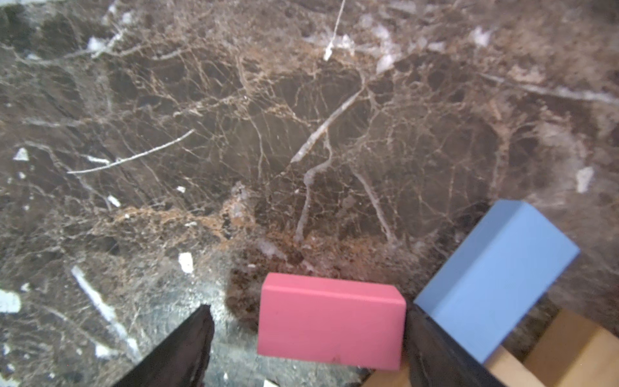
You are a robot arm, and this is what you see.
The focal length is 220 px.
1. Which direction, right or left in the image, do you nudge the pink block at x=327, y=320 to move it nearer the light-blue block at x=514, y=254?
Right.
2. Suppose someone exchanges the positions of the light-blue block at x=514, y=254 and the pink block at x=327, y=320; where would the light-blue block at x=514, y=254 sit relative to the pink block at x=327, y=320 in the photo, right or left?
Left.
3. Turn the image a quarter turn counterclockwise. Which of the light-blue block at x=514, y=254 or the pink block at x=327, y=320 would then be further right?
The pink block.
